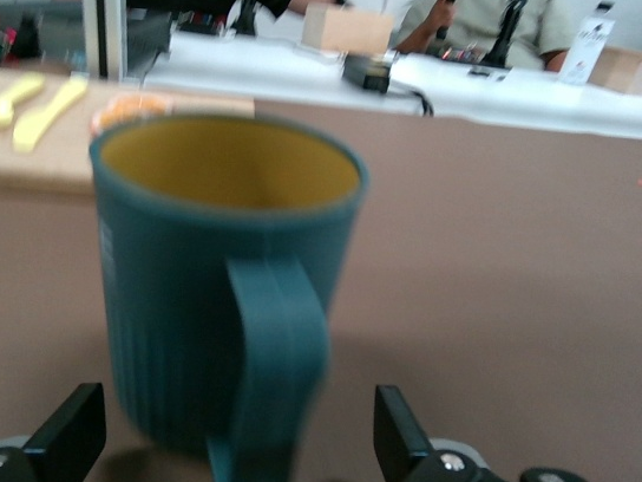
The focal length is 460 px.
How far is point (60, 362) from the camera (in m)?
0.18
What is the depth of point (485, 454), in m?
0.16
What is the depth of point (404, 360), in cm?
20.0
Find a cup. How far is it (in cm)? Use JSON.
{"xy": [266, 227], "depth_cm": 9.8}
